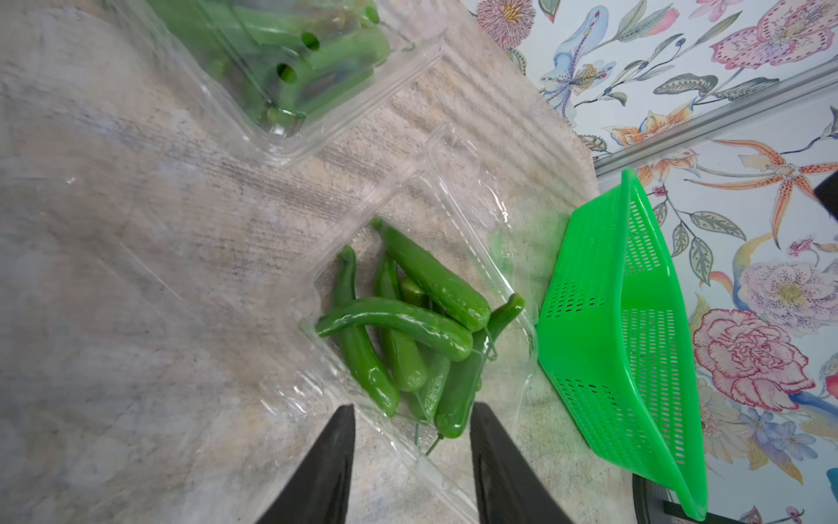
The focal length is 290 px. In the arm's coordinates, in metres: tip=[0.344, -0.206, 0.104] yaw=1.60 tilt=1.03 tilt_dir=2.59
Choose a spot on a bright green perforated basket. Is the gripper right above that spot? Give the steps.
Bright green perforated basket: pixel (612, 339)
Going straight down, the gripper lands at: (300, 398)
Gap right in the picture ≈ 0.222 m
Gap up in the picture ≈ 0.034 m
Picture right, in the arm's axes = (cos(yaw), sin(yaw)) = (cos(1.60), sin(1.60)) = (-0.029, 1.000)
Picture up, in the arm's axes = (-sin(yaw), cos(yaw)) = (-1.000, -0.029)
Move = gap right × picture right + gap up × picture up = 0.222 × (-0.029, 1.000) + 0.034 × (-1.000, -0.029) = (-0.040, 0.221) m
New position = tip + move = (0.344, -0.206) + (-0.040, 0.221) = (0.304, 0.015) m
Length of the move = √((-0.040)² + 0.221²) = 0.225 m
Lined up (within 0.02 m)? 0.225 ≥ 0.02, so no
